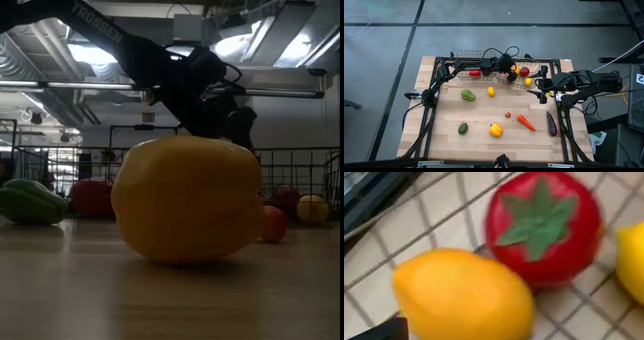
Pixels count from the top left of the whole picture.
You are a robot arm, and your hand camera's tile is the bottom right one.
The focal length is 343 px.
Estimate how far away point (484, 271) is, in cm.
17.7
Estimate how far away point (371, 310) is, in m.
0.214
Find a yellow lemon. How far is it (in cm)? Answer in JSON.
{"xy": [462, 305], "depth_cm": 16.9}
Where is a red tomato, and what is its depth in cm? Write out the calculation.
Position in the image: (541, 225)
Opposite edges: (497, 188), (591, 261)
Apparent size = sqrt((591 - 497)^2 + (261 - 188)^2) = 119 px
Actual size: about 6.8 cm
Depth = focal length * actual size / apparent size = 343 * 6.8 / 119 = 19.6 cm
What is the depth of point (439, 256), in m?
0.179
